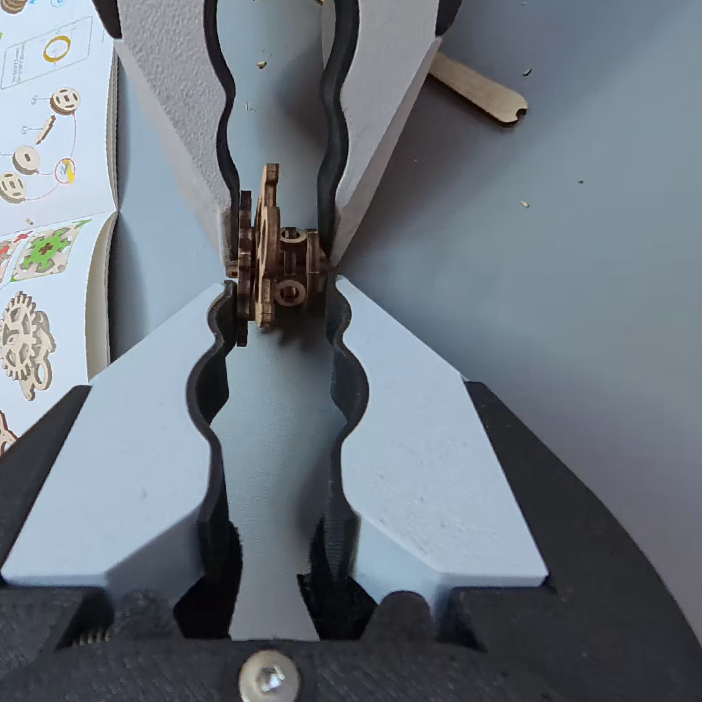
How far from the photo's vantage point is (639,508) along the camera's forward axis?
0.442 feet

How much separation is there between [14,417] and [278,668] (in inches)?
6.13

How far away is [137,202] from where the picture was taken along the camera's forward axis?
0.178 meters

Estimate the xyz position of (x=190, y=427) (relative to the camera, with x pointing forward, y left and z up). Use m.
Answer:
(0.083, 0.027, -0.013)

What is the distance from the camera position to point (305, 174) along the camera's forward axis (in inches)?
6.44

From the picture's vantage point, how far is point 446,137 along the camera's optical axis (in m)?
0.155

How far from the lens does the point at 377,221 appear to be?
0.157 m

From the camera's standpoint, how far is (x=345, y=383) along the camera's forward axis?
105 millimetres

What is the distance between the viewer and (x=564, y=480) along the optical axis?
0.266 feet

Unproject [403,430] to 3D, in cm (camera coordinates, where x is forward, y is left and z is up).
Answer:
(8.7, -0.8, -1.3)

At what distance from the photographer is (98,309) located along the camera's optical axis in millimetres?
164

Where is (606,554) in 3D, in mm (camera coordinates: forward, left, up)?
(72, -32, -26)

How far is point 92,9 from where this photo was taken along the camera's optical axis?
0.191 metres
